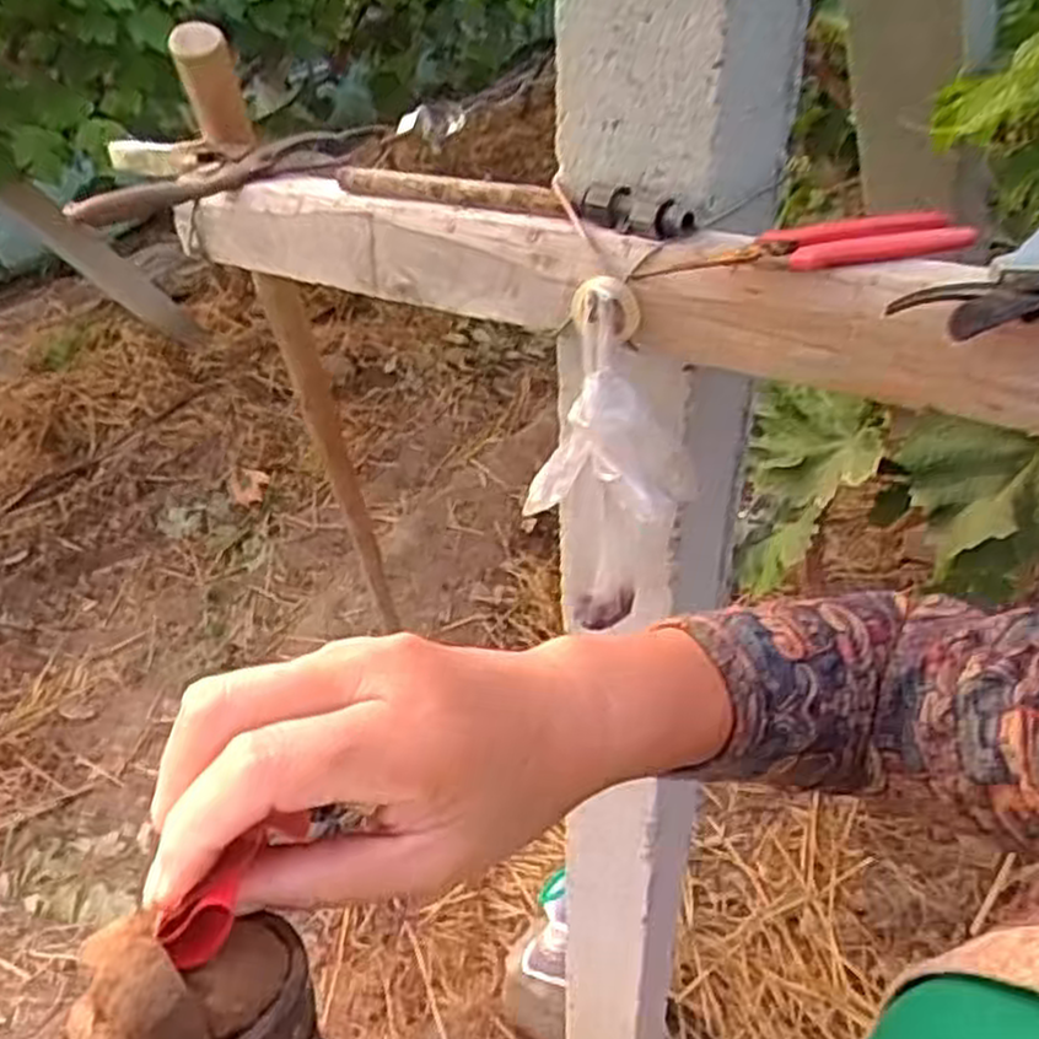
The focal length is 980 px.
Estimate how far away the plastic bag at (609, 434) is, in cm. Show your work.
Endpoints: (620, 310), (563, 617)
Actual span ≈ 18.2 cm
Span in pixels = √((620 - 563)² + (617 - 310)²) = 312 px
Distance from the camera = focal length × actual span / span in pixels = 980 × 18.2 / 312 = 57.2 cm
